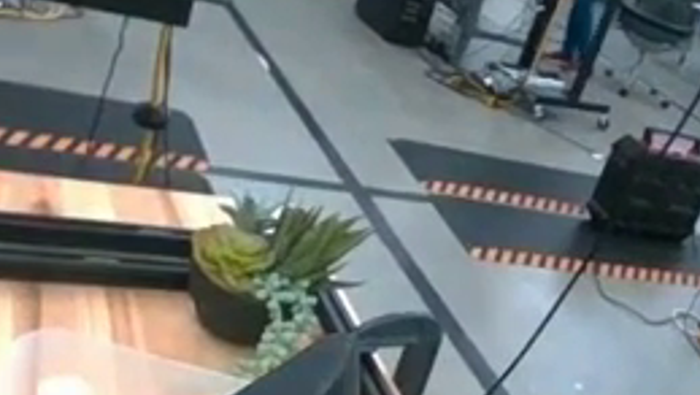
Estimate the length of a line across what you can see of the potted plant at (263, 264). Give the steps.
Actual size ≈ 12.0 cm
Edge pixels: (223, 337), (297, 205)
Size in pixels = √((297 − 223)² + (337 − 205)²) = 151 px
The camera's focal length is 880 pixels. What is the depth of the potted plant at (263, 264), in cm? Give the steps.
Depth = focal length × actual size ÷ size in pixels = 880 × 12.0 ÷ 151 = 69.9 cm
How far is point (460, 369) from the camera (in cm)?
243.6
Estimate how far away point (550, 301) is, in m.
2.978
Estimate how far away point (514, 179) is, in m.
3.925
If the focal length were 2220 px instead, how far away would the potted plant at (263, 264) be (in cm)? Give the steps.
Depth = focal length × actual size ÷ size in pixels = 2220 × 12.0 ÷ 151 = 176.4 cm
